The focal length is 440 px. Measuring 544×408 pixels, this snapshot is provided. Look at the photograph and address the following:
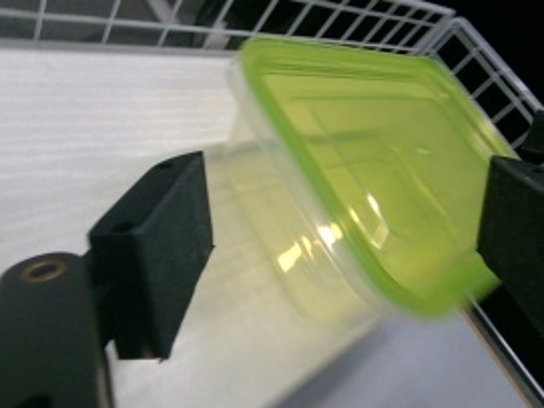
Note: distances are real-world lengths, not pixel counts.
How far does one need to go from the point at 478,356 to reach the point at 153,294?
20.44 inches

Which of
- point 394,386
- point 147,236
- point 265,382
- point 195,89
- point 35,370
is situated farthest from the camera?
point 195,89

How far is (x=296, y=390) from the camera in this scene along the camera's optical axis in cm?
36.4

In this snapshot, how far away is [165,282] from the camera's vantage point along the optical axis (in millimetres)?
84

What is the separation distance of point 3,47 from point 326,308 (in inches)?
14.90

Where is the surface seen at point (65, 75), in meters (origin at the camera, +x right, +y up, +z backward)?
(-0.192, 0.121, -0.426)

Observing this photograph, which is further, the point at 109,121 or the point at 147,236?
the point at 109,121

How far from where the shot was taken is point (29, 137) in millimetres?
372

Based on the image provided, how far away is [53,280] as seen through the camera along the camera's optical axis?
0.072 metres

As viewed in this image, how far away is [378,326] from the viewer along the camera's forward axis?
1.460 ft

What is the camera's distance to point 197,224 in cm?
10.2

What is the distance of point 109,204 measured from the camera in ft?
1.208

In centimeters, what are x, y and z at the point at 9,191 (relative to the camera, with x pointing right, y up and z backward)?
(-19.1, 0.9, -33.9)

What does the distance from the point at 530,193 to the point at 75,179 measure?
354 millimetres

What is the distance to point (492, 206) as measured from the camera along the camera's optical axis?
3.97 inches

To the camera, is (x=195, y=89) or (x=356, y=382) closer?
(x=356, y=382)

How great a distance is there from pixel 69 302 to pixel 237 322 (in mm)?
312

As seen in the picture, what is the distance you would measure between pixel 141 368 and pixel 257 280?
125mm

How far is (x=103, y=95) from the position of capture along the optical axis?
434 millimetres

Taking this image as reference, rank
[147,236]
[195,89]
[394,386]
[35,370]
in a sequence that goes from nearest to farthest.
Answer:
[35,370]
[147,236]
[394,386]
[195,89]

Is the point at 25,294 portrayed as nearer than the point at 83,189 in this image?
Yes

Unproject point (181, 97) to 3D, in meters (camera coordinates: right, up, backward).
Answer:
(-0.097, 0.116, -0.485)
